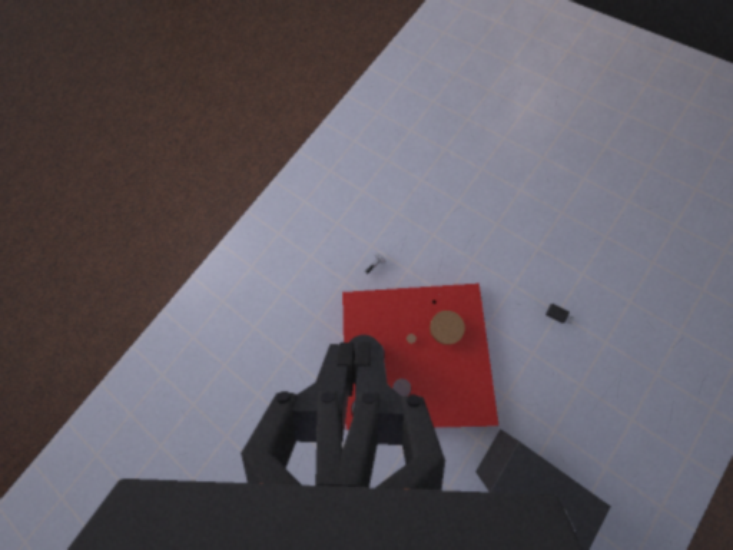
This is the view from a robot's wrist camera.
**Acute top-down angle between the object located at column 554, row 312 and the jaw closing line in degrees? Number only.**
29

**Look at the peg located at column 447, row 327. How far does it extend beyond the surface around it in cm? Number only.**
1.3

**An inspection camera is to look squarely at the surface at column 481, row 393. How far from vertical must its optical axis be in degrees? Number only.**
0

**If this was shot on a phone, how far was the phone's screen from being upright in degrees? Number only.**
74

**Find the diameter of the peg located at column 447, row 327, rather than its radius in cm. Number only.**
3.3

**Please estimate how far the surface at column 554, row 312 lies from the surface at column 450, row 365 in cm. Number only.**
12.2

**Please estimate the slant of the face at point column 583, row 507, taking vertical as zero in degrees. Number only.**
90

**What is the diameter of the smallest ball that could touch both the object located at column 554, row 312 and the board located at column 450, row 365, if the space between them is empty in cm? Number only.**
6.6

